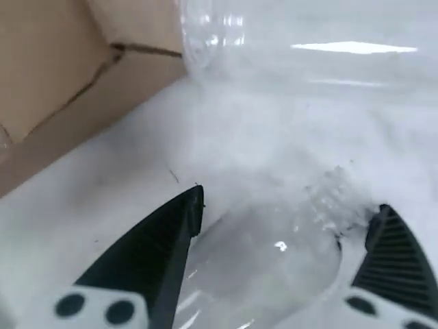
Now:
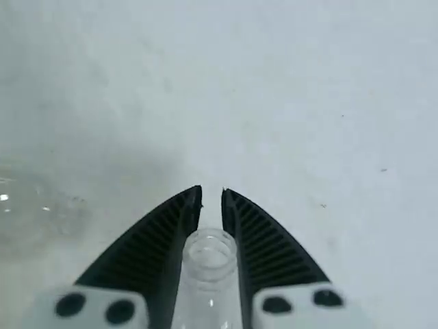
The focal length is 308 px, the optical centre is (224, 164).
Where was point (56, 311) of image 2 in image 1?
on the gripper
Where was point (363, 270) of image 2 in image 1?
out of view
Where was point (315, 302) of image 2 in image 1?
on the gripper
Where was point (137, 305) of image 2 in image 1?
on the gripper
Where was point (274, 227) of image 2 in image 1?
on the gripper
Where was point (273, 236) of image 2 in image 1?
on the gripper
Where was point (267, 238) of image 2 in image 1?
on the gripper
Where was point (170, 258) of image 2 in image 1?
on the gripper
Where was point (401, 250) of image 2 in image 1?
out of view
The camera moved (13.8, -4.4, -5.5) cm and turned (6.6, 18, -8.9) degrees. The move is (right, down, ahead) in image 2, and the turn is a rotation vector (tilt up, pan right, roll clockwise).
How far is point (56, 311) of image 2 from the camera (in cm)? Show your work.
In image 1: it moves with the camera, so can't triangulate
Depth by eye ≈ 7.1 cm
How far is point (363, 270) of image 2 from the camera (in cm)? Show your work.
In image 1: out of view, so can't triangulate
Depth by eye ≈ 18.0 cm
